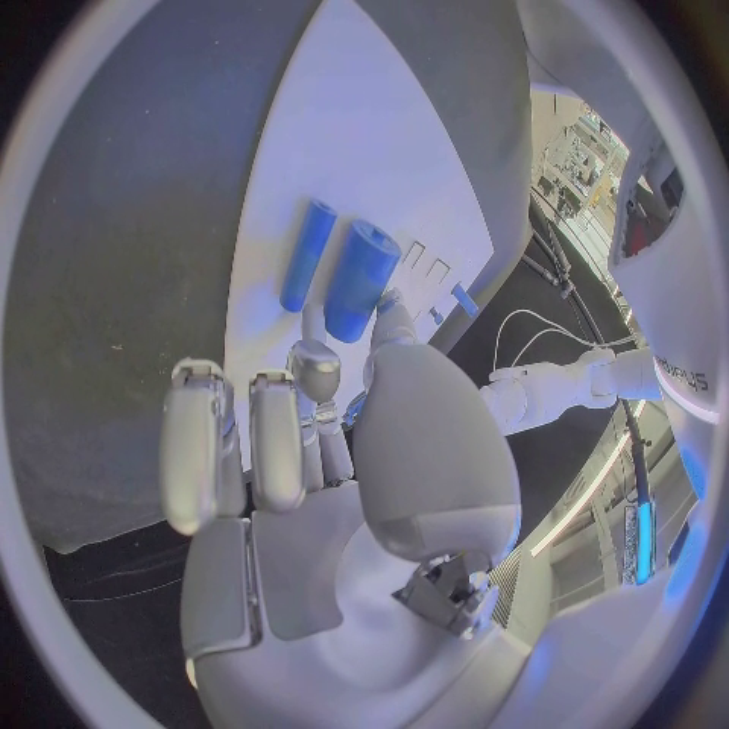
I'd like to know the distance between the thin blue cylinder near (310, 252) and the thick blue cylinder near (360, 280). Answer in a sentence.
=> My estimate is 0.030 m.
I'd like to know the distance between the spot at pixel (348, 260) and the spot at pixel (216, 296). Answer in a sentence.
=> My estimate is 0.073 m.
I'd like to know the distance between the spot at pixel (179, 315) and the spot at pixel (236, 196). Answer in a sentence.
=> My estimate is 0.057 m.
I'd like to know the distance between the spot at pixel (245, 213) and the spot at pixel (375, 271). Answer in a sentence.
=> My estimate is 0.068 m.
